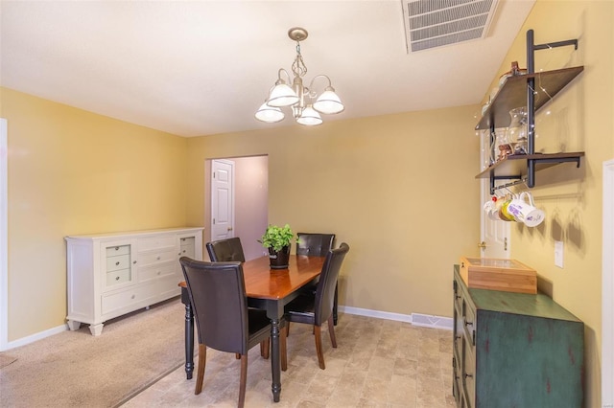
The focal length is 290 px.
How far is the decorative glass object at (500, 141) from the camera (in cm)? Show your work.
Edge pixels: (501, 127), (503, 158)
Actual span ≈ 19.2 cm
Apparent span = √((503 − 501)² + (158 − 127)²) = 31 px
Distance from the camera = focal length × actual span / apparent span = 290 × 19.2 / 31 = 179.6 cm
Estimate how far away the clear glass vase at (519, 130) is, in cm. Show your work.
Edge pixels: (518, 107), (517, 153)
Actual span ≈ 23.8 cm
Apparent span = √((518 − 517)² + (153 − 107)²) = 46 px
Distance from the camera = focal length × actual span / apparent span = 290 × 23.8 / 46 = 150.0 cm
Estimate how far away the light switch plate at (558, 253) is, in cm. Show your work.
Edge pixels: (559, 241), (559, 267)
Actual span ≈ 12.0 cm
Apparent span = 267 − 241 = 26 px
Distance from the camera = focal length × actual span / apparent span = 290 × 12.0 / 26 = 133.8 cm
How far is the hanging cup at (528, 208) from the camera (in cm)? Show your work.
Edge pixels: (516, 196), (537, 226)
Actual span ≈ 16.1 cm
Apparent span = √((537 − 516)² + (226 − 196)²) = 37 px
Distance from the camera = focal length × actual span / apparent span = 290 × 16.1 / 37 = 126.2 cm
